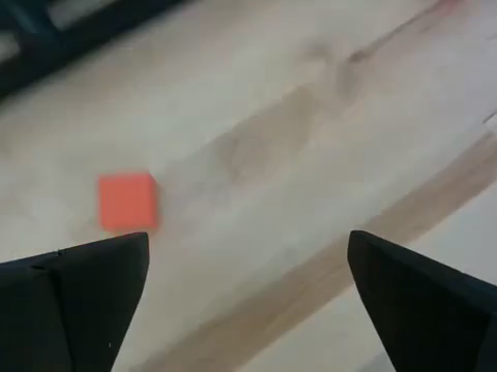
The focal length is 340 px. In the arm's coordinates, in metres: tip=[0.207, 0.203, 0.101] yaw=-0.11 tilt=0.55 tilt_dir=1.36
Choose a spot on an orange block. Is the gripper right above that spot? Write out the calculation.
Orange block: at (128, 197)
Going straight down, the gripper lands at: (224, 252)
Error right in the picture ≈ -0.058 m
Error up in the picture ≈ 0.032 m
Picture right, in the arm's axes = (cos(yaw), sin(yaw)) = (cos(-0.11), sin(-0.11)) = (0.994, -0.110)
Picture up, in the arm's axes = (-sin(yaw), cos(yaw)) = (0.110, 0.994)
Move = error right × picture right + error up × picture up = -0.058 × (0.994, -0.110) + 0.032 × (0.110, 0.994) = (-0.054, 0.038) m
Target = tip + move = (0.207, 0.203) + (-0.054, 0.038) = (0.153, 0.241) m
Distance to move = √((-0.054)² + 0.038²) = 0.066 m
Lined up (within 0.02 m)? 0.066 ≥ 0.02, so no
